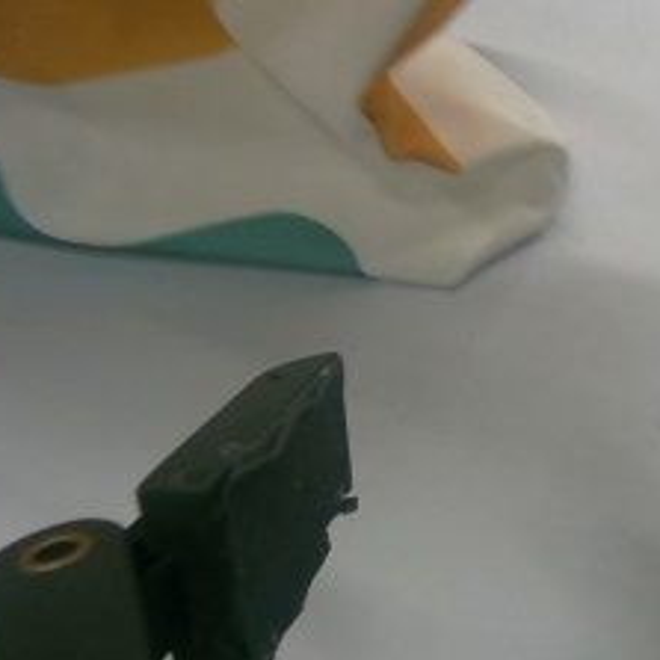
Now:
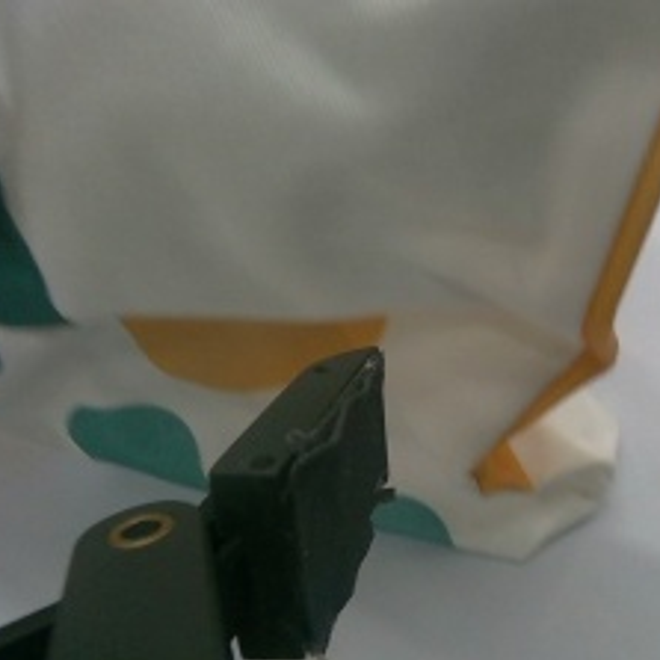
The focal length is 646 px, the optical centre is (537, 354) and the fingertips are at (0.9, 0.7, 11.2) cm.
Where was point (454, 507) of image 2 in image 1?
[360, 216]
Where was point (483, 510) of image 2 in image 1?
[400, 221]
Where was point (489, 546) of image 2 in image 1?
[410, 269]
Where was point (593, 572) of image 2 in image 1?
[547, 298]
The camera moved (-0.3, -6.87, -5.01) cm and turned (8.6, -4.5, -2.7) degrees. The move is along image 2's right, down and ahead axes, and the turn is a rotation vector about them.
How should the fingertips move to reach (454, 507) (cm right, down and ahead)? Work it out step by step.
In image 1: (360, 216)
Lens distortion: small
With the camera's turn undone = (360, 216) rotated by (-8.6, 4.5, 2.7) degrees = (421, 310)
Disparity in y = 310 − 507 = -197 px
Pixels from centre = 310 − 354 = -44 px
Depth = (focal length × move down − pixels from centre × move ahead) / disparity = (646 × (-6.87) − (-44) × (-5.01)) / (-197) = (-4438.02 − 220.44) / (-197) = -4658.46 / (-197) = 23.6 cm
Right of the camera = (x − centre x) × depth / focal length = (454 − 537) × 23.6 / 646 = -3.0 cm
Down from the camera = (y − centre y) × depth / focal length = (507 − 354) × 23.6 / 646 = 5.6 cm
From the fingertips = (right, down, depth) − fingertips = (-3.0, 5.6, 23.6) − (0.9, 0.7, 11.2) = (-3.9, 4.9, 12.4) cm
Would closing now pinch that exact spot? no
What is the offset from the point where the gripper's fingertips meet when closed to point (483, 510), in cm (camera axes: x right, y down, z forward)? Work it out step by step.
In image 1: (400, 221)
Lens distortion: small
With the camera's turn undone = (400, 221) rotated by (-8.6, 4.5, 2.7) degrees = (458, 316)
Disparity in y = 316 − 510 = -194 px
Pixels from centre = 316 − 354 = -38 px
Depth = (focal length × move down − pixels from centre × move ahead) / disparity = (646 × (-6.87) − (-38) × (-5.01)) / (-194) = (-4438.02 − 190.38) / (-194) = -4628.4 / (-194) = 23.9 cm
Right of the camera = (x − centre x) × depth / focal length = (483 − 537) × 23.9 / 646 = -2.0 cm
Down from the camera = (y − centre y) × depth / focal length = (510 − 354) × 23.9 / 646 = 5.8 cm
From the fingertips = (right, down, depth) − fingertips = (-2.0, 5.8, 23.9) − (0.9, 0.7, 11.2) = (-2.9, 5.1, 12.7) cm
Would closing now pinch that exact spot? no
